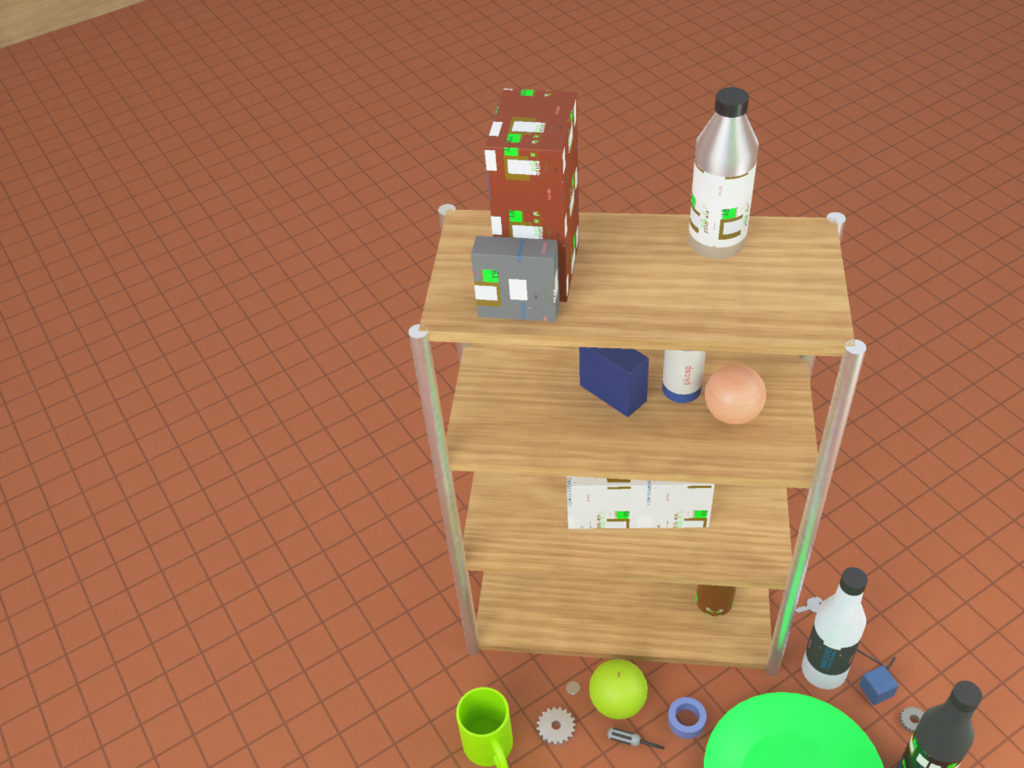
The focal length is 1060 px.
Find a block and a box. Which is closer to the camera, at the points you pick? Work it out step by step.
Block: at (878, 685), depth: about 138.9 cm
Box: at (516, 278), depth: about 99.0 cm
Depths: 99.0 < 138.9
Closer to the camera: box
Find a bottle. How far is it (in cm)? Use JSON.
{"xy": [944, 731], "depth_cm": 120.7}
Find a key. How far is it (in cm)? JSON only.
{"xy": [811, 605], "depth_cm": 150.6}
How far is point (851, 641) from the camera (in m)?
1.329
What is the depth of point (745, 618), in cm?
148.7
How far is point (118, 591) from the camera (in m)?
1.594
